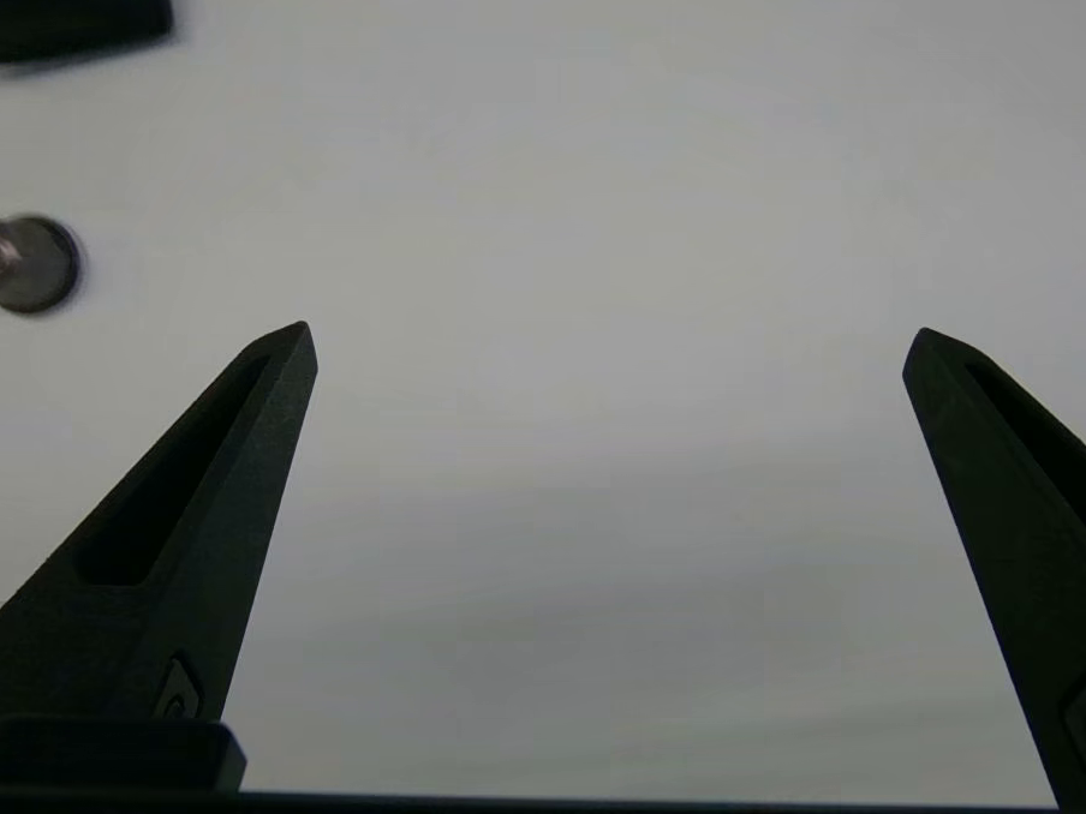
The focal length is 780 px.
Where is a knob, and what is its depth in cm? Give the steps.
Pixel: (15, 264)
Opposite edges: (11, 217), (19, 313)
Span in pixels = sqrt((19 - 11)^2 + (313 - 217)^2) = 96 px
Real span: about 3.3 cm
Distance from the camera = focal length * real span / span in pixels = 780 * 3.3 / 96 = 26.8 cm
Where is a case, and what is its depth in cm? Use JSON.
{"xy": [42, 3], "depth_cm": 25.3}
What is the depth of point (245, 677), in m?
0.268
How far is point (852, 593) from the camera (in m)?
0.282
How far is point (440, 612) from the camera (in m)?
0.274
